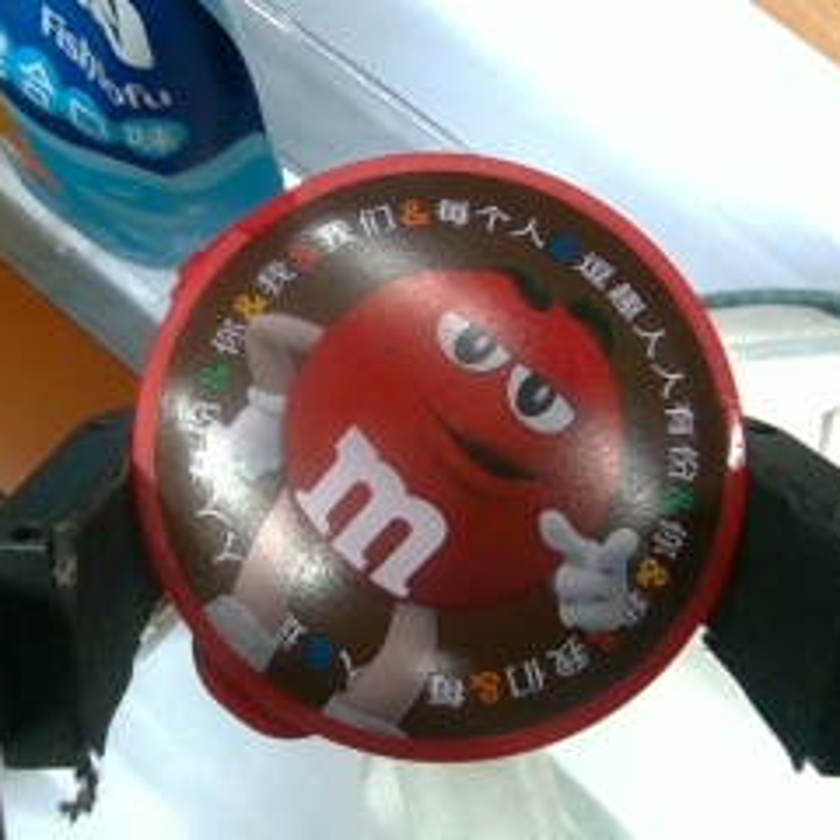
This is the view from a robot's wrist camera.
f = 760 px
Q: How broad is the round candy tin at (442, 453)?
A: 2.6 inches
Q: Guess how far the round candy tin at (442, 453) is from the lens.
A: 3.2 inches
